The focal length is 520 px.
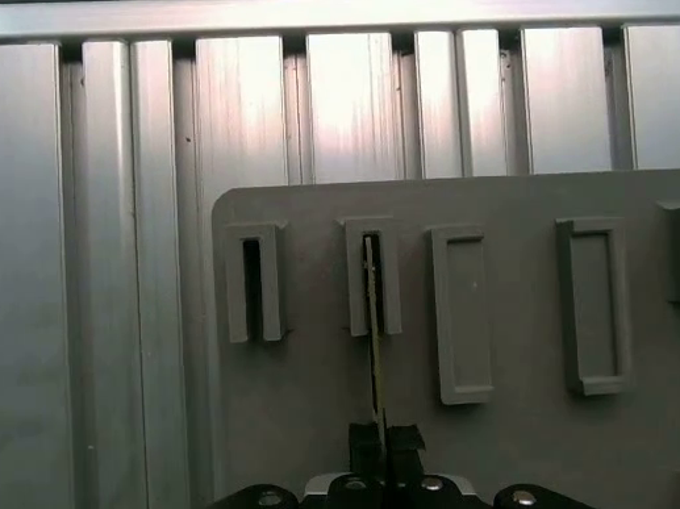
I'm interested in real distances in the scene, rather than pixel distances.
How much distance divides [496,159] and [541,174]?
0.65 inches

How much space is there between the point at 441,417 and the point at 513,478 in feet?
0.109

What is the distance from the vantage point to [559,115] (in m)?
0.190

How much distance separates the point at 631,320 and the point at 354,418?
0.104 m

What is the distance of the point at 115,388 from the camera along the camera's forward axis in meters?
0.185

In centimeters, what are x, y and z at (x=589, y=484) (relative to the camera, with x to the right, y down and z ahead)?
(8.7, 8.1, 18.0)

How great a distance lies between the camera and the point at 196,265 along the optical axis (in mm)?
187

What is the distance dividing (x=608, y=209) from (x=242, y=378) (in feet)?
0.462

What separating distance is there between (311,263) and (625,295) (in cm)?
10.6

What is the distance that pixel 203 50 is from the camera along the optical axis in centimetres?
18.8

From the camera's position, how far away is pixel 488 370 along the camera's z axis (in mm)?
171

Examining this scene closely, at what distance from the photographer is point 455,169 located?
0.615ft

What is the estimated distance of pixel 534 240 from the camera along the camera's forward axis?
0.592 ft

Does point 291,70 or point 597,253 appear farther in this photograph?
point 291,70

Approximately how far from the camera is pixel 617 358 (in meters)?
0.171

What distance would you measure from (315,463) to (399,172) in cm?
10.5

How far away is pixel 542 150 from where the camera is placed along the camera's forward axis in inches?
7.44

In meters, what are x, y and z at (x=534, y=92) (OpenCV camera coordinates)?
(0.072, -0.060, 0.190)

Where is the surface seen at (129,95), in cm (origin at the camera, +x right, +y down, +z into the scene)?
(-7.7, -5.8, 19.0)
